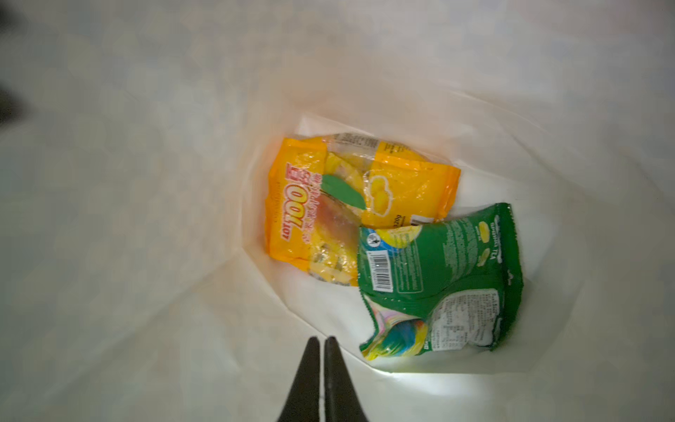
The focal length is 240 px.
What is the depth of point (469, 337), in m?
0.22
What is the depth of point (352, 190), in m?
0.22
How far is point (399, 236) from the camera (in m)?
0.20
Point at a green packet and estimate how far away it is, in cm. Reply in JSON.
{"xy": [439, 274], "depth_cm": 19.9}
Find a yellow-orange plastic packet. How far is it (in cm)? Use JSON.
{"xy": [345, 180], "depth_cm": 22.1}
